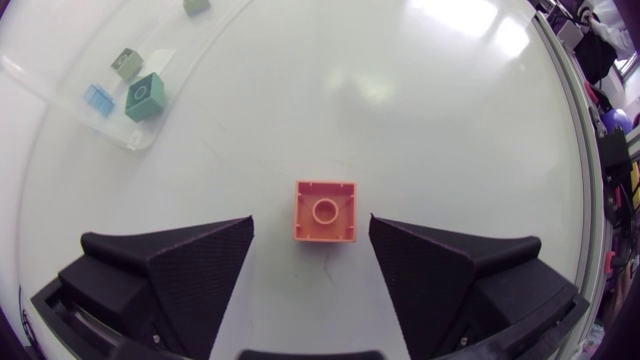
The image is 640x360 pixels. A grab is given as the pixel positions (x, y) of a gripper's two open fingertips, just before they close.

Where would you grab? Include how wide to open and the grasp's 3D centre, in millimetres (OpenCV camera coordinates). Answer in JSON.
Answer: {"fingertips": [[278, 211], [370, 215]], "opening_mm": 54, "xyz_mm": [8, 29, 128]}

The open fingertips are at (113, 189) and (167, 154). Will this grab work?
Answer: No

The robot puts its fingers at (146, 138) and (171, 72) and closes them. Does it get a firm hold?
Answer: Yes

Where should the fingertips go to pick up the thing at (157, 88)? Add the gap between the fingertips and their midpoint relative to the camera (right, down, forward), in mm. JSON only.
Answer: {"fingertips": [[128, 127], [179, 84]], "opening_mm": 62, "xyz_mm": [-139, -50, 159]}

